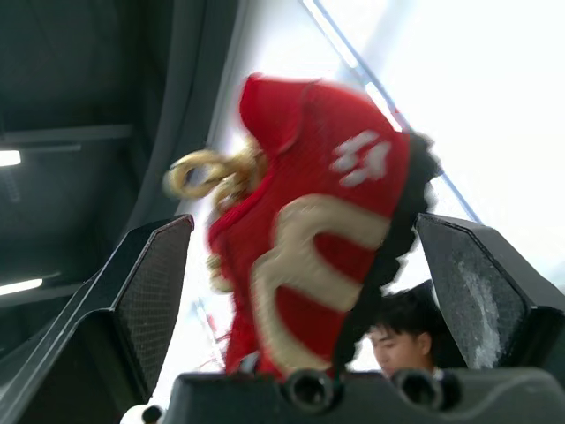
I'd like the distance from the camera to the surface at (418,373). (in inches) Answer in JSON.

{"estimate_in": 2.0}

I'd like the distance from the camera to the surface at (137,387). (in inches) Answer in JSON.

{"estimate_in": 2.8}

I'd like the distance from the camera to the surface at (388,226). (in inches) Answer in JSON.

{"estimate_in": 4.4}

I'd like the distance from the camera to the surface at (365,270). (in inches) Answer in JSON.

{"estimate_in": 4.7}

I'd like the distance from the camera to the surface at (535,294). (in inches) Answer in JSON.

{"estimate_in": 2.4}

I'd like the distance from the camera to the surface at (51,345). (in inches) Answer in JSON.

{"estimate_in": 2.2}

